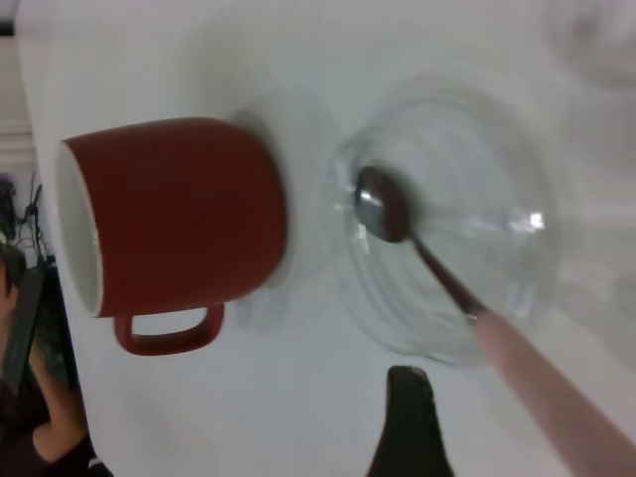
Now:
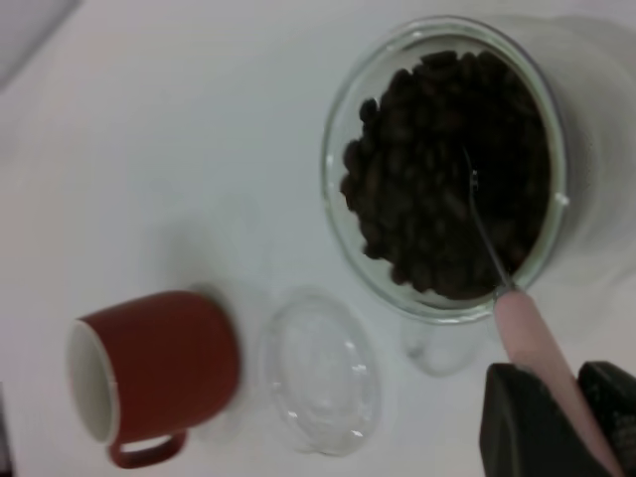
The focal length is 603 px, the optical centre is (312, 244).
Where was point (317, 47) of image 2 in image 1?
out of view
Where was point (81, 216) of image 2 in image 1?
[115, 63]
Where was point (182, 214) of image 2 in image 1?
[214, 16]
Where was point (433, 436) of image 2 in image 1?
[607, 292]
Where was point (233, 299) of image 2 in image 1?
[279, 125]
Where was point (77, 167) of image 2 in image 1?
[106, 0]
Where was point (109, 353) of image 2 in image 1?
[92, 178]
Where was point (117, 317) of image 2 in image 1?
[112, 137]
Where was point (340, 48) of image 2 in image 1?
out of view
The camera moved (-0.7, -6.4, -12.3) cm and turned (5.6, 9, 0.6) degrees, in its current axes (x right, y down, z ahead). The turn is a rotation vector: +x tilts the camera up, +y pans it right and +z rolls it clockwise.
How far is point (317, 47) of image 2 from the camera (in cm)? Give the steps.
Same point in image 1: out of view, so can't triangulate
Estimated depth ≈ 31.3 cm
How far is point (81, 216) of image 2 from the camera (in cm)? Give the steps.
Same point in image 1: (115, 63)
Lens distortion: small
With the camera's turn undone = (115, 63) rotated by (-5.6, -9, -0.6) degrees = (8, 119)
Disparity in y = 119 - 216 = -97 px
Pixels from centre = 119 - 244 = -125 px
Depth = (focal length × move down - pixels from centre × move ahead) / disparity = (603 × (-6.4) - (-125) × (-12.3)) / (-97) = (-3859.2 - 1537.5) / (-97) = -5396.7 / (-97) = 55.6 cm
